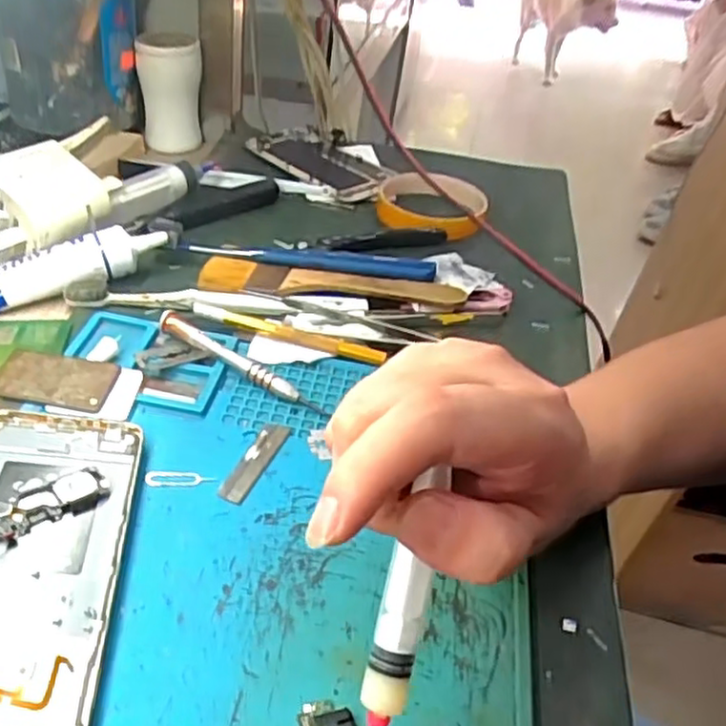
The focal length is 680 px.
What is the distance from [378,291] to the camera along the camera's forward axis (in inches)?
17.46

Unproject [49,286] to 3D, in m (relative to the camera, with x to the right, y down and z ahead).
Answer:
(-0.193, -0.047, 0.403)

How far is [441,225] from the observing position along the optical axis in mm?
529

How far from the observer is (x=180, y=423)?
33.5 cm

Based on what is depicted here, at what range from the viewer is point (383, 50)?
6.761 feet

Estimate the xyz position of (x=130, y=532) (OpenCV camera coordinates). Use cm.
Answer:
(-10.0, 7.2, 27.2)

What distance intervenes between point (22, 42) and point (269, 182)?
0.215 meters

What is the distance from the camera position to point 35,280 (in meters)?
0.403

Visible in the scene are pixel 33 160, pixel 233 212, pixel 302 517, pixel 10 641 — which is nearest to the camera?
pixel 10 641

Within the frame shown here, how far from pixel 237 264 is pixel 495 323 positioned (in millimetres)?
167

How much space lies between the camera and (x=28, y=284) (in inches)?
15.80

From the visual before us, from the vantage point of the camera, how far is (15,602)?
0.234 metres

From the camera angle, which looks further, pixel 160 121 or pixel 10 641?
pixel 160 121

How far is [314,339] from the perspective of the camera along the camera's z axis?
0.394 meters

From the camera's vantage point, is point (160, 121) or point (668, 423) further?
point (160, 121)

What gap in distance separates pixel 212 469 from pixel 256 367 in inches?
2.85

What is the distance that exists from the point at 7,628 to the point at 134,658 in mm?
49

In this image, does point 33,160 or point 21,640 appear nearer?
point 21,640

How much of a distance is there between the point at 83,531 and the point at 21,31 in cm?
43.2

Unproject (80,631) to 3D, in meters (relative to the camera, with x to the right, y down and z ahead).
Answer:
(-0.106, 0.100, 0.231)

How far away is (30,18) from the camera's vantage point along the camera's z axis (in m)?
0.520

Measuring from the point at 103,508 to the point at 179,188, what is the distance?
296 millimetres

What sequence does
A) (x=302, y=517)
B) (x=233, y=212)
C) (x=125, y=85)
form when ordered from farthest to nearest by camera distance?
(x=125, y=85), (x=233, y=212), (x=302, y=517)
